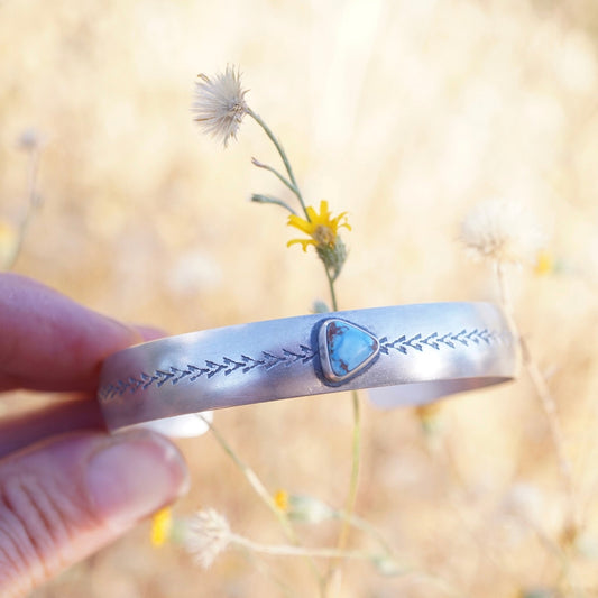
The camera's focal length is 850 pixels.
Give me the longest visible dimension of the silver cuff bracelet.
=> 6.2 cm.
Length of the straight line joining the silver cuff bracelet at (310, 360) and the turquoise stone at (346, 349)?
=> 0.6 cm.
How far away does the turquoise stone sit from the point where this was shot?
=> 12.3 cm.
